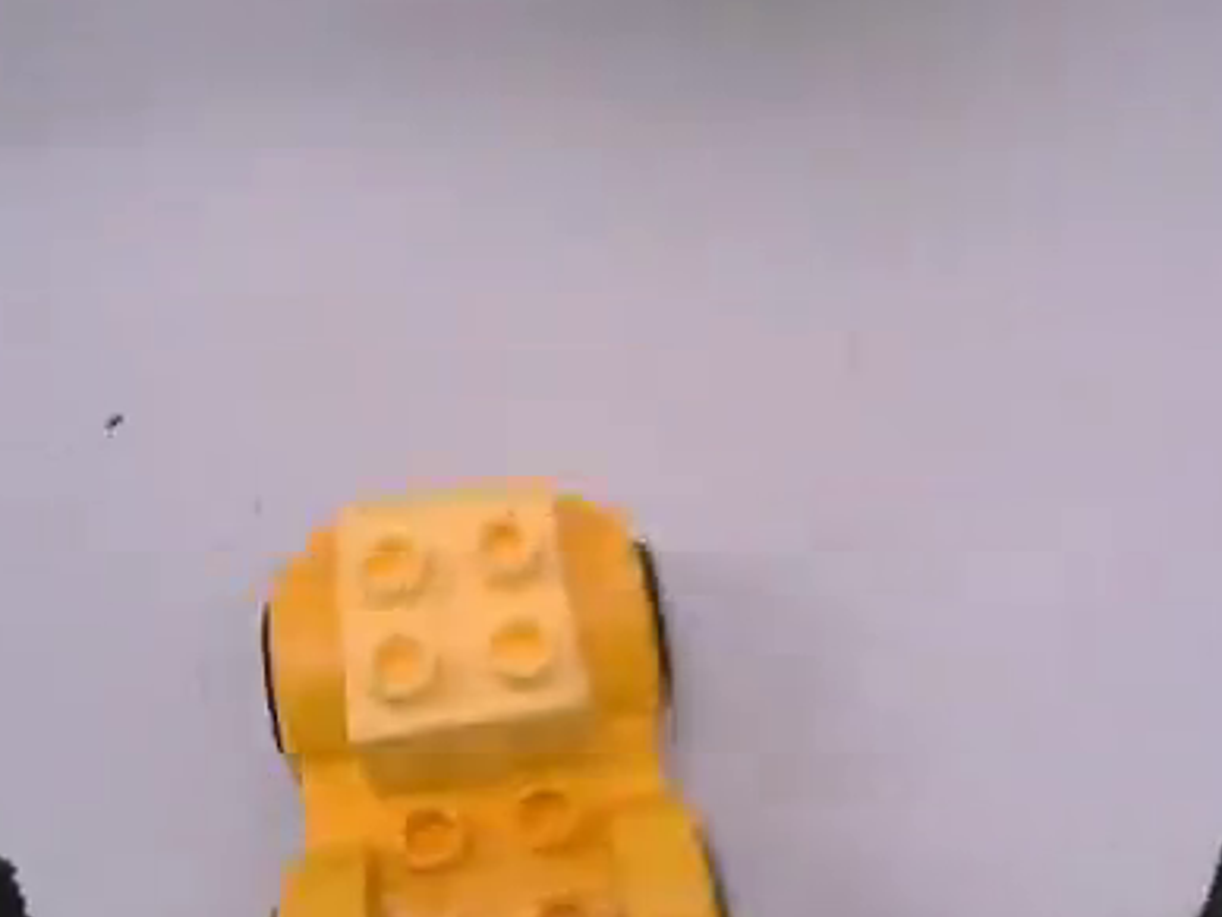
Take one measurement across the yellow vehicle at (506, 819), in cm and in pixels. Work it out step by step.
Actual size ≈ 5.3 cm
Edge pixels: (298, 857), (679, 789)
Size in the image = √((679 − 298)² + (857 − 789)²) = 387 px
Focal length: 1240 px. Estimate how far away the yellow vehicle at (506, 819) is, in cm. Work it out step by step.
Depth = focal length × actual size / size in the image = 1240 × 5.3 / 387 = 17.0 cm
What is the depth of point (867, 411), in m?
0.243
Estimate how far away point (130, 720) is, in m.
0.206
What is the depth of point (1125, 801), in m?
0.196
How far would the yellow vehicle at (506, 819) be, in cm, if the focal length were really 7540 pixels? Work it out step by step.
Depth = focal length × actual size / size in the image = 7540 × 5.3 / 387 = 103.3 cm
